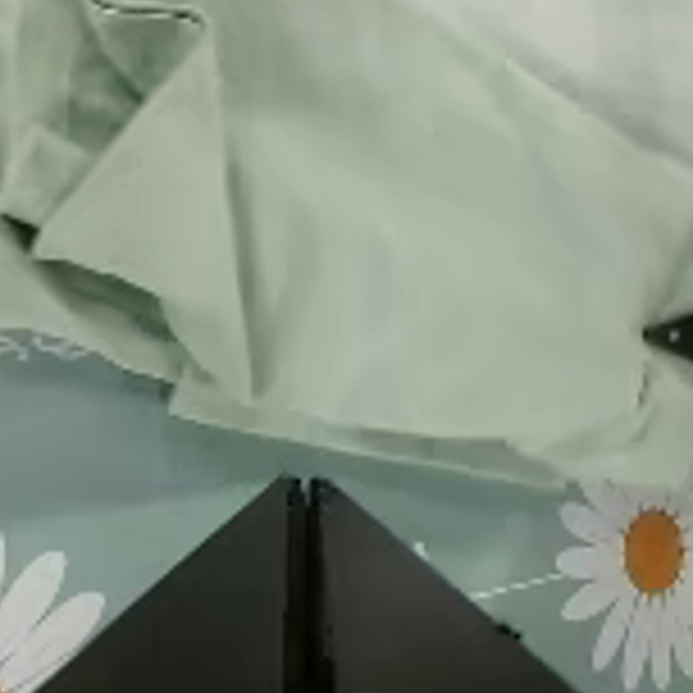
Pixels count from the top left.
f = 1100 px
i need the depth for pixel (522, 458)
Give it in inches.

~17.8 inches

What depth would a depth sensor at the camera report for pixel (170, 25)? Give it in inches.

~14.7 inches

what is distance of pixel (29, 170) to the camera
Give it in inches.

~13.3 inches

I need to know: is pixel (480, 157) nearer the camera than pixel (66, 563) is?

no

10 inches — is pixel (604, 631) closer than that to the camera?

no

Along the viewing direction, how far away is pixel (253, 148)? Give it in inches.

~15.2 inches

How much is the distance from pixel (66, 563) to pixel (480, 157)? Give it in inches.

~8.9 inches

